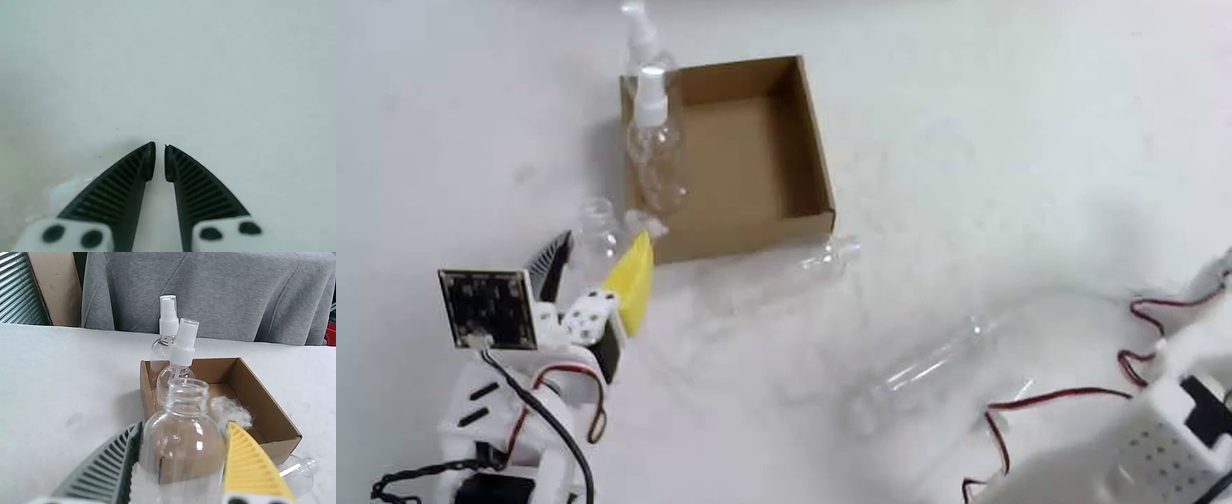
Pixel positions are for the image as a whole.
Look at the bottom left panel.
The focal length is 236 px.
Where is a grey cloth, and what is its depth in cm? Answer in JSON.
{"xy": [210, 294], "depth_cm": 44.0}
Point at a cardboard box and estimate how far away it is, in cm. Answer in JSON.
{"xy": [263, 404], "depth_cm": 30.3}
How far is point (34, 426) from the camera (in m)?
0.290
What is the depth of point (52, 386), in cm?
34.8
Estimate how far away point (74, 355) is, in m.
0.411
